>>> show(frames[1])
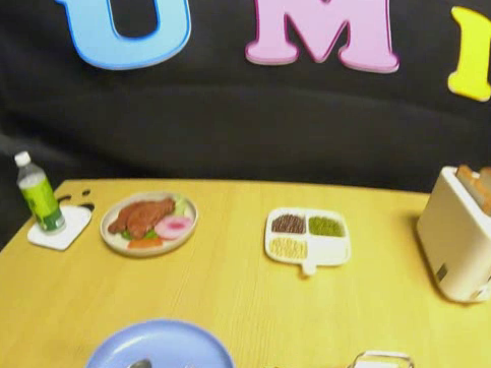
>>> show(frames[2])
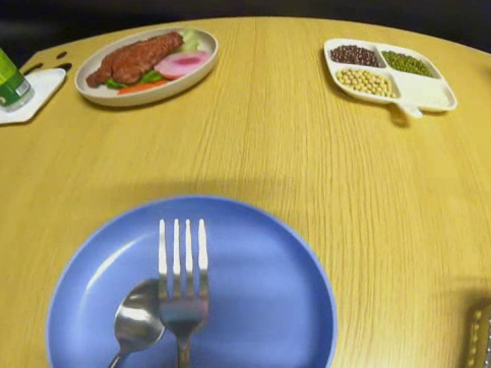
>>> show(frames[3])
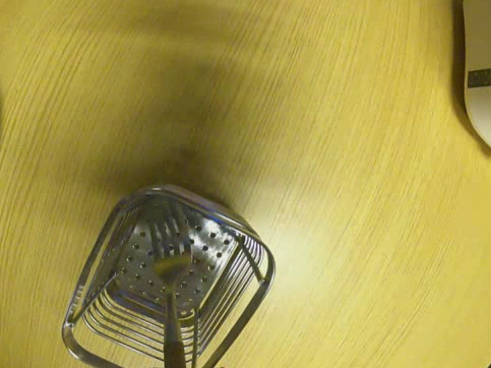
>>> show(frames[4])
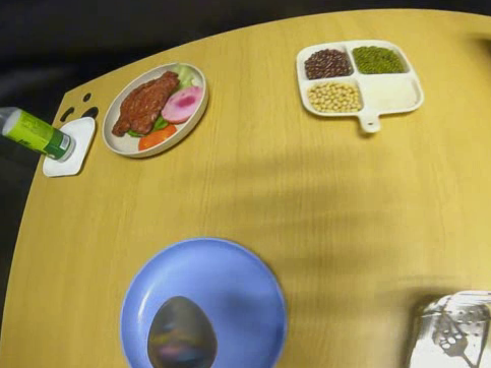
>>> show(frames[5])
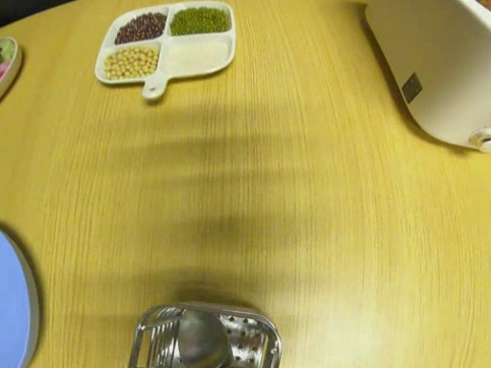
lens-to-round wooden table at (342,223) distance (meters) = 0.251
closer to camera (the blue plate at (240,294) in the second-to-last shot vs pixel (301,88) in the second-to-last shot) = blue plate at (240,294) in the second-to-last shot
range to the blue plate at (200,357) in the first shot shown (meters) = 0.385
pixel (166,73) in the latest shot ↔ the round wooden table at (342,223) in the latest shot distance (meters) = 0.232
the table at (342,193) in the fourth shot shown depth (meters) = 0.360
